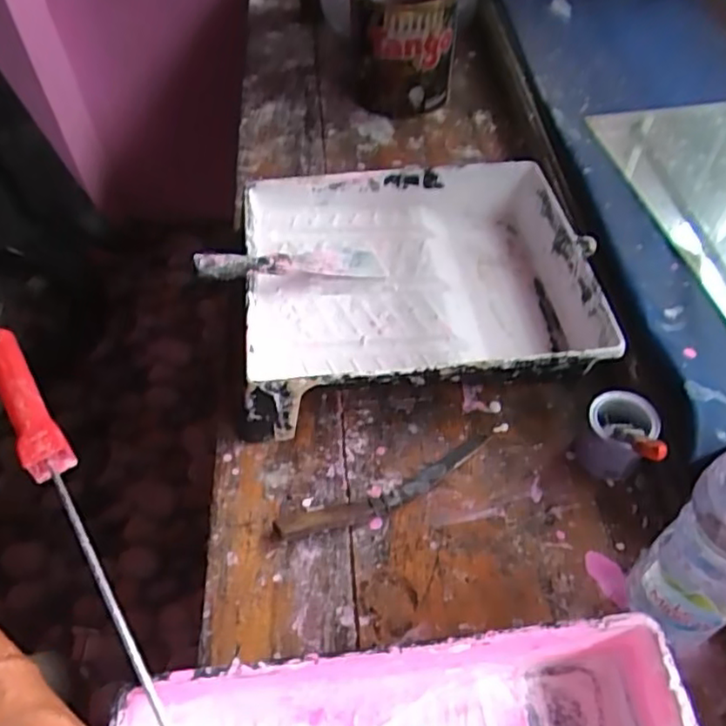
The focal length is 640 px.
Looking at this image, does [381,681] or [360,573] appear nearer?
[381,681]

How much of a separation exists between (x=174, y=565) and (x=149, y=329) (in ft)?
2.23

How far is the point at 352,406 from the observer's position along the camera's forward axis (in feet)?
2.07

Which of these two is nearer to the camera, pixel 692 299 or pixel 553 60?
pixel 692 299

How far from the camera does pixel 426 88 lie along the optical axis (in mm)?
968

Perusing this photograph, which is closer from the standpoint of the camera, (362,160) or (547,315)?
(547,315)

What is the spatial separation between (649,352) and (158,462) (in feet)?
4.05

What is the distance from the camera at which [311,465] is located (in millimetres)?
588

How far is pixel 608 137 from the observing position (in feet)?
4.32

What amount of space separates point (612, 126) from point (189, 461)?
3.901 feet

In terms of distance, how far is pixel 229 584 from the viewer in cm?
51.7

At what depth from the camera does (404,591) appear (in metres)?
0.51

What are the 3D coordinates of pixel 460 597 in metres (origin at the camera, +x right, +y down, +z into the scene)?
(0.078, 0.187, 0.510)

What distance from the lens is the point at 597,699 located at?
0.46 meters

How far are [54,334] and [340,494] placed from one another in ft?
4.10

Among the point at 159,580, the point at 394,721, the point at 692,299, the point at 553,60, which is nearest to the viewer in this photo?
the point at 394,721

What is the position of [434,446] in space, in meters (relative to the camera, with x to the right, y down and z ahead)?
(0.067, 0.078, 0.598)

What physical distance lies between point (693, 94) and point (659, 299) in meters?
0.55

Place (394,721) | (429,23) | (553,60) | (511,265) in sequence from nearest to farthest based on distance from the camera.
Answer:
(394,721) < (511,265) < (429,23) < (553,60)

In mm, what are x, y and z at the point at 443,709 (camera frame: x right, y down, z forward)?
(55, 235, 433)

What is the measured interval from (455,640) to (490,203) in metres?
0.55

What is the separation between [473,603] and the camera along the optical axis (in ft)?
1.66

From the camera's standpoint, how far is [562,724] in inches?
17.79
